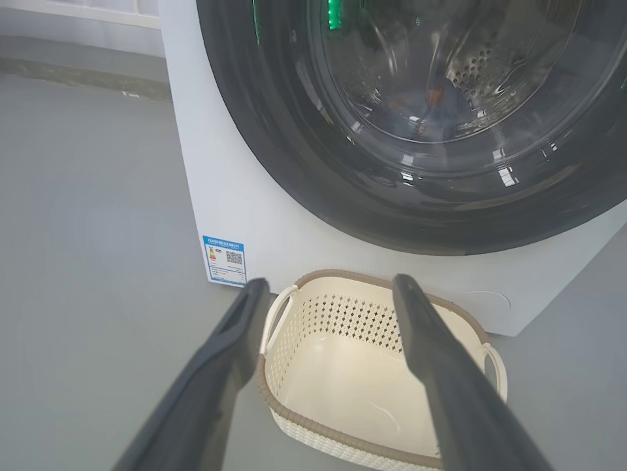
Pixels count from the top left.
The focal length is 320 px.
Between the blue label sticker at <225, 259> and the round cap at <483, 301>, what's the distance?
A. 43 centimeters B. 89 centimeters
Answer:
A. 43 centimeters
If I'm looking through this camera, how far away is the round cap at <483, 301>?
A. 49 centimeters B. 71 centimeters
Answer:
A. 49 centimeters
I'd like to know the distance between the white washing machine at <235, 197> and the washing machine door at <287, 150>.
A. 8 centimeters B. 13 centimeters
Answer:
B. 13 centimeters
How far off is the spot at <375, 269> from whoever took this picture?
A. 30 centimeters B. 49 centimeters
Answer:
B. 49 centimeters
Is it the washing machine door at <287, 150> or the basket at <353, 314> that's farther from the camera?
A. the washing machine door B. the basket
Answer:
B. the basket
Can you tell how far the blue label sticker at <225, 259> is from the camera?
A. 54 centimeters B. 32 centimeters
Answer:
A. 54 centimeters
